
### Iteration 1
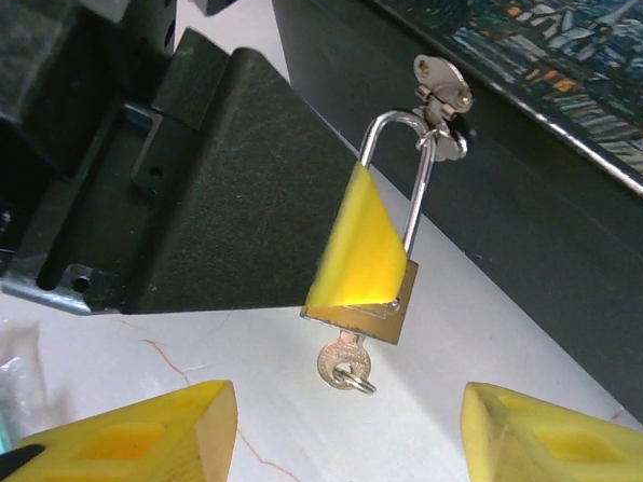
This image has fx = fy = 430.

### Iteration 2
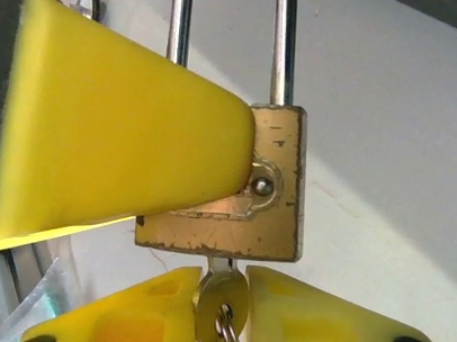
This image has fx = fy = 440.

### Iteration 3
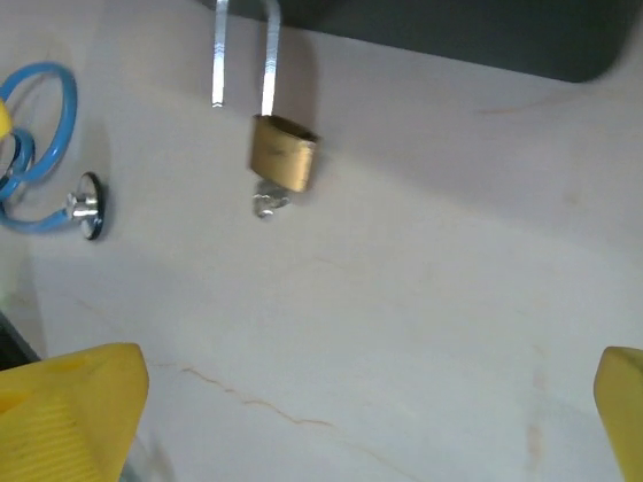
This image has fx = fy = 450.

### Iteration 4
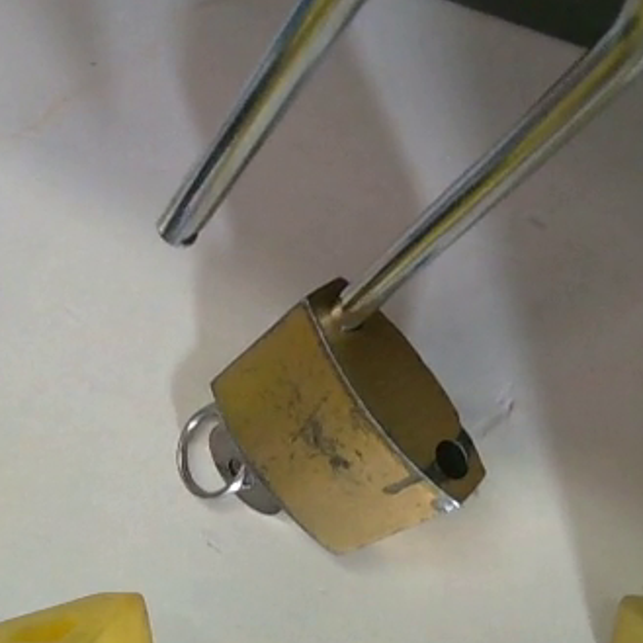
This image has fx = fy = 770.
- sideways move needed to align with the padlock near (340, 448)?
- Maybe 0.5 centimetres left.
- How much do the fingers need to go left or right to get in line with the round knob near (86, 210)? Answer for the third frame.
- 18.5 centimetres left, approximately.
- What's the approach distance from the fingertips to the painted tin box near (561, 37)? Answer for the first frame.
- About 4.7 centimetres along the axis.
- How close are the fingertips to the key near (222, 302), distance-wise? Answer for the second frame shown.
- It's 1.5 centimetres.
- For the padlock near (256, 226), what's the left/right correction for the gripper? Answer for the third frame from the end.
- Roughly 0.5 centimetres right for the padlock near (256, 226).
